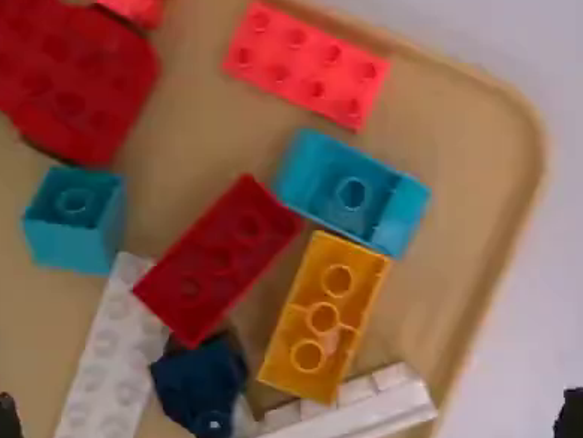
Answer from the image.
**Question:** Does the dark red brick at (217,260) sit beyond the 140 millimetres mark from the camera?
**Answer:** yep

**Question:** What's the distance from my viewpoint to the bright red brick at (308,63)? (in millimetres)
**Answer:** 244 millimetres

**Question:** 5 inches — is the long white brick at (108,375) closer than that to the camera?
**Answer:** nope

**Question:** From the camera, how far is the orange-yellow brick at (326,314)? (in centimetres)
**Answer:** 23.4 centimetres

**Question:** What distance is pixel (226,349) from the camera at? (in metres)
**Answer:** 0.227 metres

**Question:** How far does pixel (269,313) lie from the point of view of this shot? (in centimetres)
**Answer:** 25.5 centimetres

